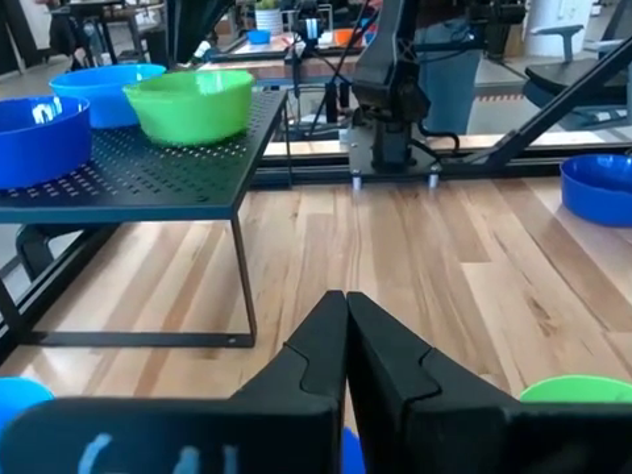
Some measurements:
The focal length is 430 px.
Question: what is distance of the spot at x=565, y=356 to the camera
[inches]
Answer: Close to 12.6 inches.

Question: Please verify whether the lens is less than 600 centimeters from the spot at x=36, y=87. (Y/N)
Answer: Y

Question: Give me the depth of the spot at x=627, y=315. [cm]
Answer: 35.1 centimeters.

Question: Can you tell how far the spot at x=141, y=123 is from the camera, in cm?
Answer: Approximately 37.1 centimeters.

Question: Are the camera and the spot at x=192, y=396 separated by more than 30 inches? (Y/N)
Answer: N

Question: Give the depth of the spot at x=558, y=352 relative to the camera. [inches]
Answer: It's 12.7 inches away.

